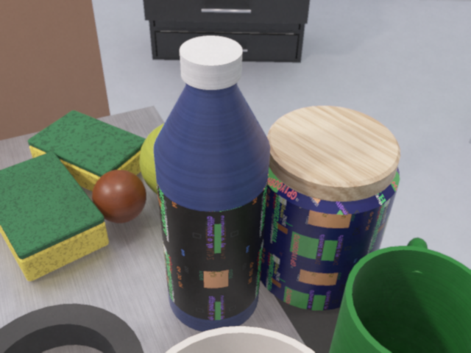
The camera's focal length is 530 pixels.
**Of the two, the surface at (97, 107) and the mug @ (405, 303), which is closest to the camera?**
the mug @ (405, 303)

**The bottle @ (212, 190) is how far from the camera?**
26.9 cm

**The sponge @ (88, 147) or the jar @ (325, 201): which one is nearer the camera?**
the jar

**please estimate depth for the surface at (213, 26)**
212.0 cm

